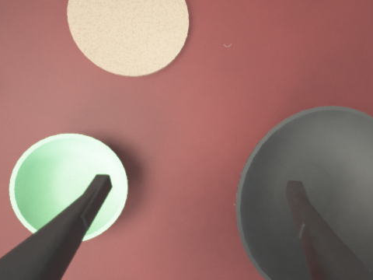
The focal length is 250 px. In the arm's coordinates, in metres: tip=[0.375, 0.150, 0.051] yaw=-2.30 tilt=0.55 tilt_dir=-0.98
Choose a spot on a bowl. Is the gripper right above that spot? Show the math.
Bowl: at (64, 180)
Going straight down, the gripper lands at: (191, 164)
Error right in the image ≈ -0.102 m
Error up in the image ≈ -0.015 m
Image right, in the arm's axes = (cos(yaw), sin(yaw)) = (cos(-2.30), sin(-2.30)) = (-0.666, -0.746)
Image up, in the arm's axes = (-sin(yaw), cos(yaw)) = (0.746, -0.666)
Move = error right · image right + error up · image up = -0.102 · (-0.666, -0.746) + (-0.015) · (0.746, -0.666) = (0.057, 0.086) m
Goal = tip + move = (0.375, 0.150) + (0.057, 0.086) = (0.432, 0.236) m
Distance to move = √(0.057² + 0.086²) = 0.103 m
Lined up (within 0.02 m)? 0.103 ≥ 0.02, so no
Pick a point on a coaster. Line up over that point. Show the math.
Coaster: at (129, 34)
Going straight down, the gripper lands at: (191, 164)
Error right in the image ≈ -0.056 m
Error up in the image ≈ 0.109 m
Image right, in the arm's axes = (cos(yaw), sin(yaw)) = (cos(-2.30), sin(-2.30)) = (-0.666, -0.746)
Image up, in the arm's axes = (-sin(yaw), cos(yaw)) = (0.746, -0.666)
Move = error right · image right + error up · image up = -0.056 · (-0.666, -0.746) + 0.109 · (0.746, -0.666) = (0.119, -0.031) m
Goal = tip + move = (0.375, 0.150) + (0.119, -0.031) = (0.494, 0.119) m
Distance to move = √(0.119² + (-0.031)²) = 0.123 m
Lined up already (within 0.02 m)? 0.123 ≥ 0.02, so no
